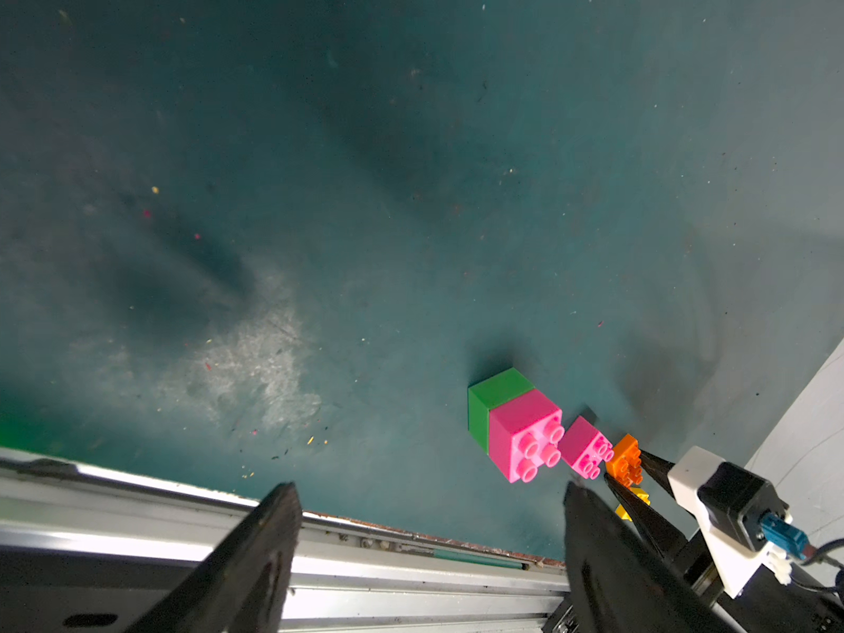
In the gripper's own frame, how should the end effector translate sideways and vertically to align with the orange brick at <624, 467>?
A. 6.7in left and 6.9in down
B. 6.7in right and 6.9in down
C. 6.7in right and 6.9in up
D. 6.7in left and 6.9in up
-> B. 6.7in right and 6.9in down
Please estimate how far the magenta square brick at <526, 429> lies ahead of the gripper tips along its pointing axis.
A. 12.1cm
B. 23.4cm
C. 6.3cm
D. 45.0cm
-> C. 6.3cm
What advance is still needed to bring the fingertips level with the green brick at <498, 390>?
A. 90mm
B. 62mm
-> A. 90mm
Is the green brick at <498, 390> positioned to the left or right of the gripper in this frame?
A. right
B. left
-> A. right
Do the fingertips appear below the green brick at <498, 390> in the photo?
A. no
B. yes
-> B. yes
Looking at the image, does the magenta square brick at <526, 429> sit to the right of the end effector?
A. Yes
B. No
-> A. Yes
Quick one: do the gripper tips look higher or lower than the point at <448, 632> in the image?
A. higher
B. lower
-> A. higher
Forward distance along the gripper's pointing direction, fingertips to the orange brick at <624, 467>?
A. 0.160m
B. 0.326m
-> A. 0.160m
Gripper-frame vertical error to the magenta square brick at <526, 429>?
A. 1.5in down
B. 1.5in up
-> A. 1.5in down
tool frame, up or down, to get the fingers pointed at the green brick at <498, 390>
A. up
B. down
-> B. down
